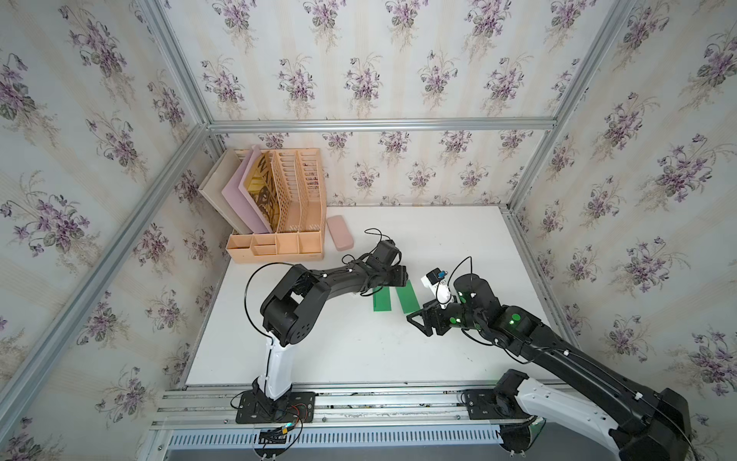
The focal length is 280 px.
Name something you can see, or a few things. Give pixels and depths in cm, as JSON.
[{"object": "pink folder board", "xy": [235, 188], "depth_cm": 86.9}, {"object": "yellow black patterned book", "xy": [260, 184], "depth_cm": 100.0}]
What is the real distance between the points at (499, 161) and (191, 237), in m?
1.160
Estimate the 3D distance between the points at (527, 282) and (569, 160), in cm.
44.1
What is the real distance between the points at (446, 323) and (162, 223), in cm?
78.2
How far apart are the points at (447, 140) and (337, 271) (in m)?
0.710
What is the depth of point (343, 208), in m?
1.247
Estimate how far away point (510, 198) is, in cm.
125.3
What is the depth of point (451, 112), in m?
0.974
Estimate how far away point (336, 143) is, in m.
1.059
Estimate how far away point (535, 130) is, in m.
1.018
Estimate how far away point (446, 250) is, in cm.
108.5
